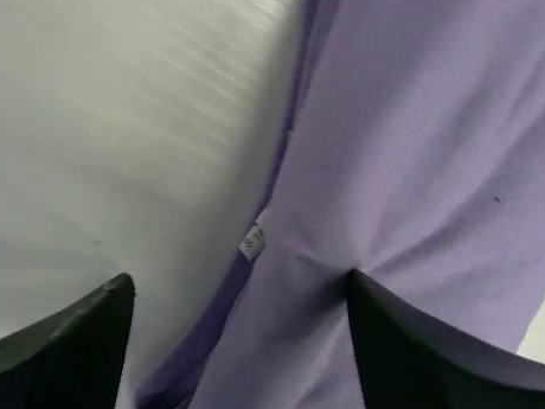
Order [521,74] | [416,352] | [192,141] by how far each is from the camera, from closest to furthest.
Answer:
[416,352], [192,141], [521,74]

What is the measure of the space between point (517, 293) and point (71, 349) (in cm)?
18.7

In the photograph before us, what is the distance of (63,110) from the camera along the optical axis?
12.8 centimetres

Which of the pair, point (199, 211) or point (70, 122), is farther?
point (199, 211)

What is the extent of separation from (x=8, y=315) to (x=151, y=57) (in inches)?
3.71

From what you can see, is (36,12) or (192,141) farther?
(192,141)

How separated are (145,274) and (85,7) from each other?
83mm

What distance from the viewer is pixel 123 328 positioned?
5.19 inches

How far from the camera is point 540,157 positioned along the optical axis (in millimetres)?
182

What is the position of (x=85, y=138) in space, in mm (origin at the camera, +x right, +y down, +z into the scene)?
(-54, -19, 133)

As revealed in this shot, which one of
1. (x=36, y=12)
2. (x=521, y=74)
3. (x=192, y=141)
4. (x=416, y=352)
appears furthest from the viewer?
(x=521, y=74)

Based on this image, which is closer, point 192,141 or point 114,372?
point 114,372

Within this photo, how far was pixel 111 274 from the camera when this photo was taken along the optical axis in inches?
5.95

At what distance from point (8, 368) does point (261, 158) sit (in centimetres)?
10.0

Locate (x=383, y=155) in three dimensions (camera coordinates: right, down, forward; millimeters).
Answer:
(34, -15, 147)

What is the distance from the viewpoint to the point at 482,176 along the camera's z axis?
173 mm

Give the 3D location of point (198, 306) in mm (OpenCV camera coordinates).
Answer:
(-27, 37, 167)

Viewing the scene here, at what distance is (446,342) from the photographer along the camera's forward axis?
93mm

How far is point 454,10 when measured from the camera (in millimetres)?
144

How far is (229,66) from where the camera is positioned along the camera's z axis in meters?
0.140

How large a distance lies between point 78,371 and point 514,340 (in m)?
0.201

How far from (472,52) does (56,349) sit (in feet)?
0.476

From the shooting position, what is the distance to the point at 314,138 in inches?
5.60
